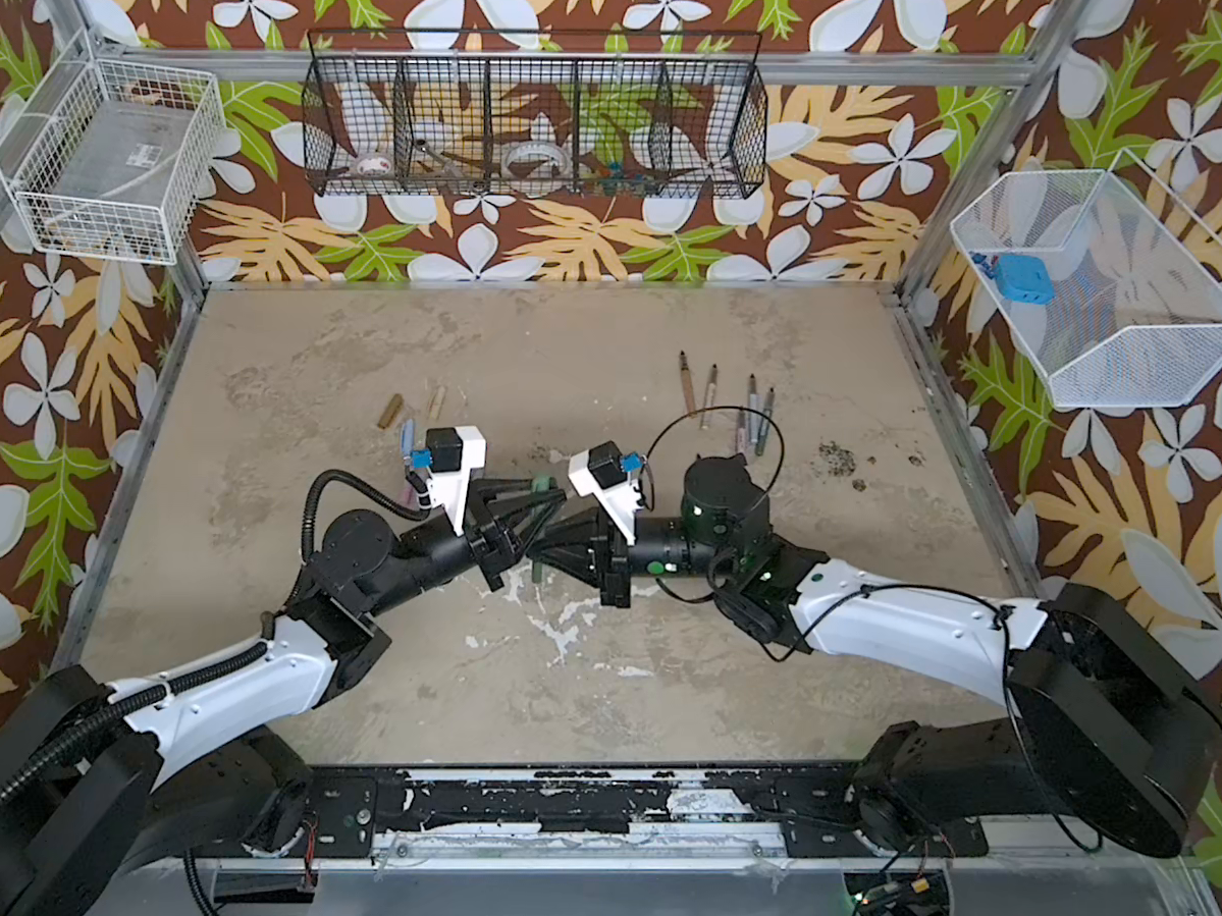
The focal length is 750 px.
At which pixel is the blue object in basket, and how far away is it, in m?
(1020, 277), 0.871 m
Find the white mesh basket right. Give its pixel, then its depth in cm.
(1104, 282), 84.8 cm
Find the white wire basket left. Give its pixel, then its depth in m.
(118, 158), 0.873 m
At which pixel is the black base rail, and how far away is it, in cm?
(407, 810), 76.3 cm
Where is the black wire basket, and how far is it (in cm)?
(535, 114), 100.1 cm
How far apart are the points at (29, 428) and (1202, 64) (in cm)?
128.3
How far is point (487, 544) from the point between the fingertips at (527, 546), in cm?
10.2
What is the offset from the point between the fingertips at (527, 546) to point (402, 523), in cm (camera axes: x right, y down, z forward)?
-11.7, -3.3, -4.6
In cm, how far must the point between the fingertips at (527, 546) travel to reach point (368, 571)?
19.9
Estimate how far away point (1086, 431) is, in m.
0.874
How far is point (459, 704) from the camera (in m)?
0.832
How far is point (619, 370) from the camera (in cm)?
112.2
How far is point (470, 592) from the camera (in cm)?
90.3
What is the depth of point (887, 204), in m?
1.141
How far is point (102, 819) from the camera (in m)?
0.413
